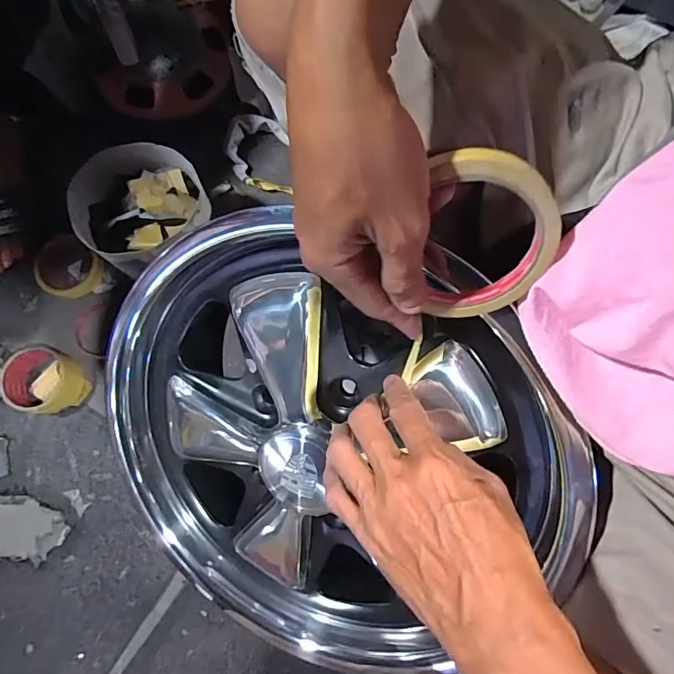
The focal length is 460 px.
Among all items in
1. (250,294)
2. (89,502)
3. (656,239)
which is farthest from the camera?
(89,502)

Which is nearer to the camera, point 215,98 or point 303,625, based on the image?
point 303,625

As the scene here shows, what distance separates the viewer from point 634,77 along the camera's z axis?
29.9cm

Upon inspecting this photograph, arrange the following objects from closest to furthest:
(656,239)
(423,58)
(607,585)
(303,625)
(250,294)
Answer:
(656,239), (423,58), (607,585), (250,294), (303,625)

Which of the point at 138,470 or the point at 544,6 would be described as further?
the point at 138,470

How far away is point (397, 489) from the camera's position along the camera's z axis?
25.1 centimetres

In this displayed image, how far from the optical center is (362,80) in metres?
0.17

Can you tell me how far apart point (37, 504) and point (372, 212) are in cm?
64.0

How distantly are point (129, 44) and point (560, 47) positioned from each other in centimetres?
59.1

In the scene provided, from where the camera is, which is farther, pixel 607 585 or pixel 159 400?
pixel 159 400

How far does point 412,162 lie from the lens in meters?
0.19

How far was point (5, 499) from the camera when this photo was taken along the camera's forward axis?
0.60 meters

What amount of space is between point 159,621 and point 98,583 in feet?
0.31

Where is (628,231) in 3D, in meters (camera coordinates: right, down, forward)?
(0.140, -0.051, 0.220)

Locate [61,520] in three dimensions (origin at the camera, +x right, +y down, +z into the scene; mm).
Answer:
(-363, 241, 602)

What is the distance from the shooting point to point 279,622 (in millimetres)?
436

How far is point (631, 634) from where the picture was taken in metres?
0.27

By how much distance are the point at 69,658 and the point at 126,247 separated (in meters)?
0.52

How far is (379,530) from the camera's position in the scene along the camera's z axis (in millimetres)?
258

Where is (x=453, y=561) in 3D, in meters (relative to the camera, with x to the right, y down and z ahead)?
(0.059, 0.114, 0.232)

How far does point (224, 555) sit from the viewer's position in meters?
0.46

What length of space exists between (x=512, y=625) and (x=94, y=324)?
2.101ft

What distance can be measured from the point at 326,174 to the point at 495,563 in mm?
203
